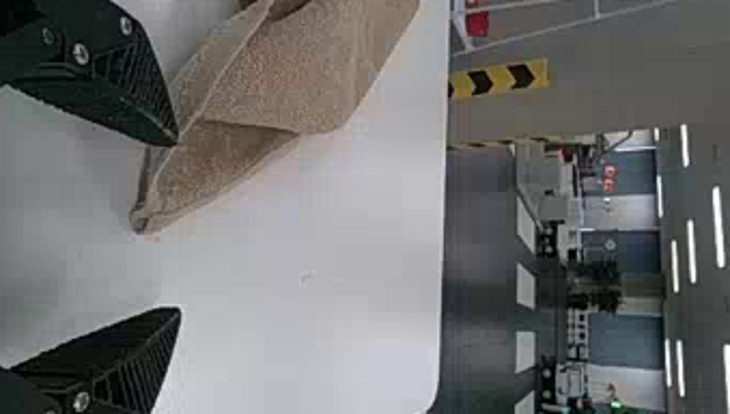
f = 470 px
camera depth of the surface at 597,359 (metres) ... 12.36
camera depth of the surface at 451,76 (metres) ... 2.36
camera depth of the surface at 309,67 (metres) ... 0.30
